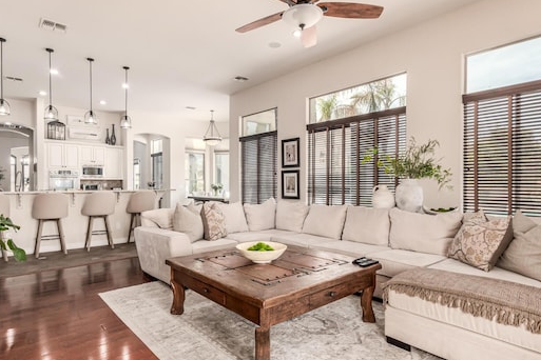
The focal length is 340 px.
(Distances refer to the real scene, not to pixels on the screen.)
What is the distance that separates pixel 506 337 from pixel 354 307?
131 cm

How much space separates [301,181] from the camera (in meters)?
5.79

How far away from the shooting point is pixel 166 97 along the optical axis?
754 cm

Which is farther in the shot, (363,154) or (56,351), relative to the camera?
(363,154)

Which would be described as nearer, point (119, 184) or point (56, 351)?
point (56, 351)

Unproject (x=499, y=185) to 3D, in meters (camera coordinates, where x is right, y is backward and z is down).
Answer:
(2.42, -3.70, 0.06)

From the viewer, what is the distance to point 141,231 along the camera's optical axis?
4.02 meters

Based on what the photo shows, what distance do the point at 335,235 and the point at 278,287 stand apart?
2153mm

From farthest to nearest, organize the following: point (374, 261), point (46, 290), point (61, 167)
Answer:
point (61, 167)
point (46, 290)
point (374, 261)

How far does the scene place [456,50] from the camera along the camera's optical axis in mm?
3890

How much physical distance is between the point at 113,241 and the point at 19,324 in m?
3.46

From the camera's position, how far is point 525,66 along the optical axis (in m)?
3.54

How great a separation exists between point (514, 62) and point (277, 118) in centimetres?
355

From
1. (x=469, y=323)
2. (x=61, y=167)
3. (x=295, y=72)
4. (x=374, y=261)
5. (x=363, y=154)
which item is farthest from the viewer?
(x=61, y=167)

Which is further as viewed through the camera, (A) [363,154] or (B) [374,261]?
(A) [363,154]

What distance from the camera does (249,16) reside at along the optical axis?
12.6 ft

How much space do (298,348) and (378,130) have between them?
3.31 m

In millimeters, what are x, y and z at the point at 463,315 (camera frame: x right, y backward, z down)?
(1154, -2108, 810)

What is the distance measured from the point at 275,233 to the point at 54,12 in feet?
12.1

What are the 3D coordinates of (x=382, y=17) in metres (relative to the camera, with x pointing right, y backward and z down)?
(1.29, -3.96, -1.90)

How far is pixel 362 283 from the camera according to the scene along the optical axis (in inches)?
107

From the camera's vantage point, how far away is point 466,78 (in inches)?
154

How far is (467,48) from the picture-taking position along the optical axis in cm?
380
